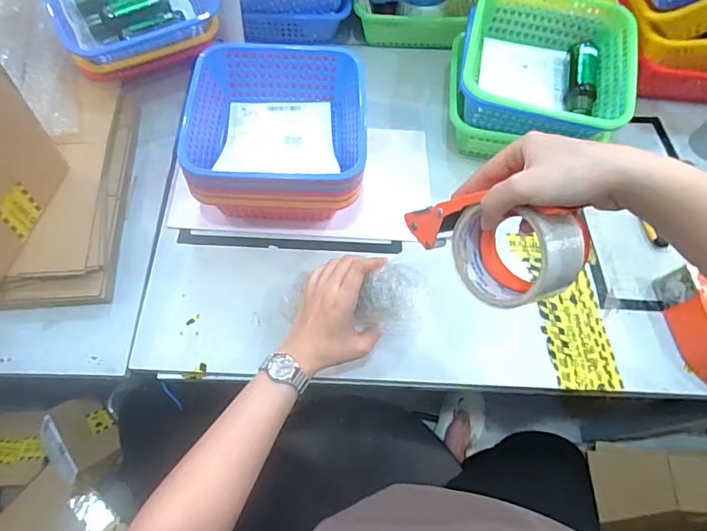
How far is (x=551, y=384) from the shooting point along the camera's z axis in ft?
1.930

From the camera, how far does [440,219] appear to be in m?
0.410

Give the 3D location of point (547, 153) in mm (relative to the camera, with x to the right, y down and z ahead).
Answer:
(136, -80, 337)

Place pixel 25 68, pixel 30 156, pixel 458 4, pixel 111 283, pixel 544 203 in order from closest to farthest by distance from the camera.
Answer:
pixel 544 203 < pixel 30 156 < pixel 111 283 < pixel 25 68 < pixel 458 4

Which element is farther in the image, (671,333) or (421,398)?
(421,398)

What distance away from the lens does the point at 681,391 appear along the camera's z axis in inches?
23.46

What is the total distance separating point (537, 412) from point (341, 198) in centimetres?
102.1

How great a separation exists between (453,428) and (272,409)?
87.3 centimetres

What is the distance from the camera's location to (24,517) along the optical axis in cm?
88.5

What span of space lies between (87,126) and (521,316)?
2.085ft

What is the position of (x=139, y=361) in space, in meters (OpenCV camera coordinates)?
(-0.263, 0.116, 0.548)

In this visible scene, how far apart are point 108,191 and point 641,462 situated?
1.344m

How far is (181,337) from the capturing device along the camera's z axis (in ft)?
1.845

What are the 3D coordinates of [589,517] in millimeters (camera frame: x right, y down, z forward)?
(301, 325, 657)

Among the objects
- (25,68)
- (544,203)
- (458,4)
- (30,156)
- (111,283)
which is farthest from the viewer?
(458,4)

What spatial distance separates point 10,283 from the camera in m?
0.516

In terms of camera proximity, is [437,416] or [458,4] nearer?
[458,4]

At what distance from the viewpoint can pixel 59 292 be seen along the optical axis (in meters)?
0.535

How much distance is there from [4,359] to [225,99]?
0.441 meters

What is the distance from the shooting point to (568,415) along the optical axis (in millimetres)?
1315

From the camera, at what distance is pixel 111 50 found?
1.971ft

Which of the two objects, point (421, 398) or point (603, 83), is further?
point (421, 398)

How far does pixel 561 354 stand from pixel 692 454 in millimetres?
890
